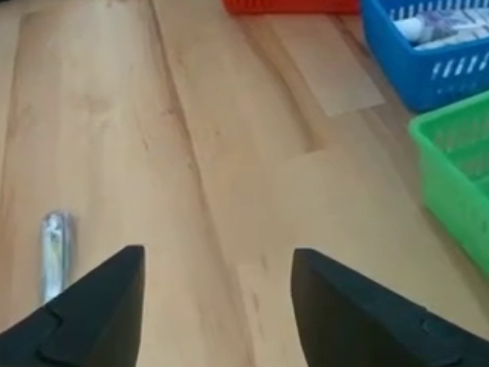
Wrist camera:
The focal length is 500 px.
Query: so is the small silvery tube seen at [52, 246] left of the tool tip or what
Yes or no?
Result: yes
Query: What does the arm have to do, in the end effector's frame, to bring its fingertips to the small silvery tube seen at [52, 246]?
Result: left: 8.7 cm, down: 8.5 cm and forward: 16.7 cm
